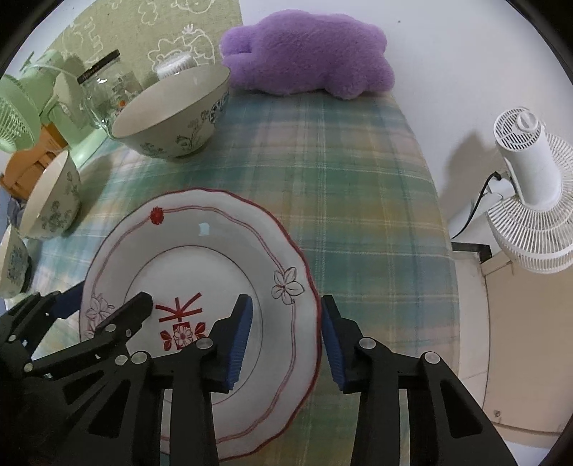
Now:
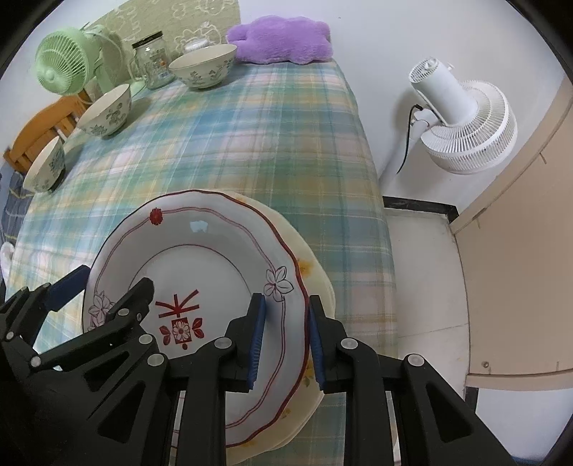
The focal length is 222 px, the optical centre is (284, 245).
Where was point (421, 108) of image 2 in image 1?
[499, 178]
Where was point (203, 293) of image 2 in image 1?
moved
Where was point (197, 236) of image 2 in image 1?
moved
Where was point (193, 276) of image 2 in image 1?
moved
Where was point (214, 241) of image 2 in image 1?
moved
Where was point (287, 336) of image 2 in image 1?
moved
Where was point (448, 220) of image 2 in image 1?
[480, 260]
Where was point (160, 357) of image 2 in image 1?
on the gripper
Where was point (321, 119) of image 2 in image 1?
[400, 287]
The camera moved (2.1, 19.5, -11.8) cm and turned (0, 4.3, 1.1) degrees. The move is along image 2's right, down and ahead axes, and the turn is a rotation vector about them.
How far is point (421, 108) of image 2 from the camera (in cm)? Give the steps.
Match in image 1: (499, 178)
Lens distortion: too large to triangulate
Estimated depth: about 36.1 cm
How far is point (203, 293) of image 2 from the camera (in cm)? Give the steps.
Match in image 1: it moved, so can't triangulate
Estimated depth: about 13.8 cm
